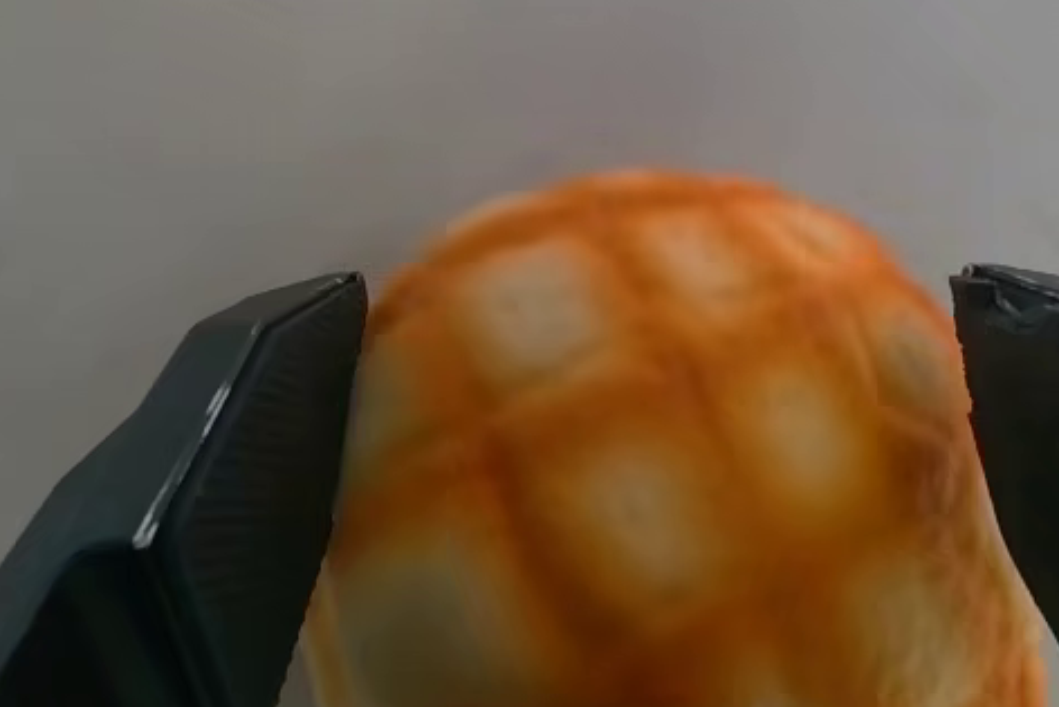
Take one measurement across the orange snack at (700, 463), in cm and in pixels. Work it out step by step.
True size ≈ 6.4 cm
Edge pixels: (346, 463), (981, 463)
Apparent size = 981 - 346 = 635 px
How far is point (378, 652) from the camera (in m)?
0.079
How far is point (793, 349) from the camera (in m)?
0.089
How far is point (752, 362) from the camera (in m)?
0.086
